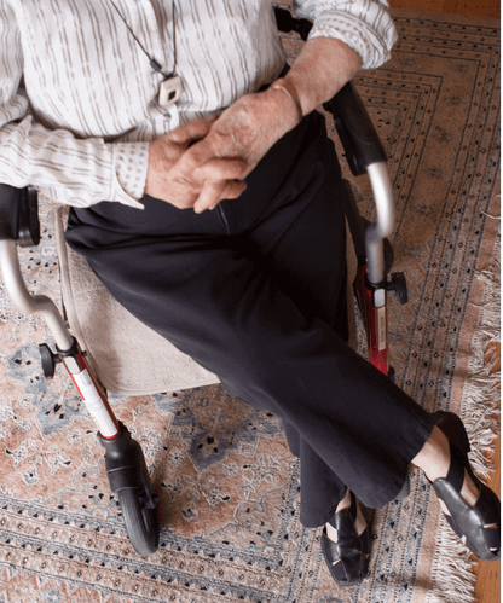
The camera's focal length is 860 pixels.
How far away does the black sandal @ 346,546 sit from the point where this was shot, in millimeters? That's 1457 mm.
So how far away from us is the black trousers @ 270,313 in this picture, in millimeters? That's 1245 mm.
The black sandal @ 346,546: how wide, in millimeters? About 80 mm, judging by the image.
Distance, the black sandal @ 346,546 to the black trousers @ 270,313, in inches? Looks like 18.5 in.
